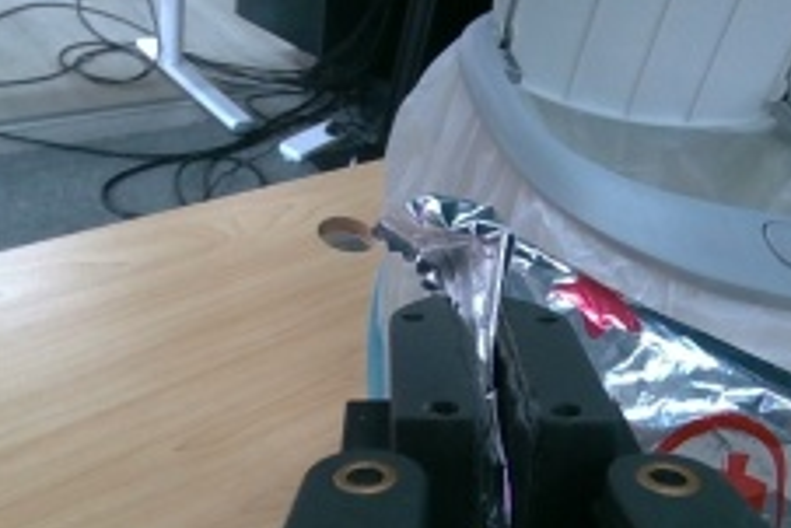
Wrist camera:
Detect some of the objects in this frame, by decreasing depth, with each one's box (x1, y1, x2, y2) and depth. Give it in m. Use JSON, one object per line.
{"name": "black cable", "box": [186, 52, 312, 87], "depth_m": 2.102}
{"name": "black cable", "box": [102, 94, 336, 220], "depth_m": 2.018}
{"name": "black cable", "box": [172, 143, 273, 206], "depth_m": 1.739}

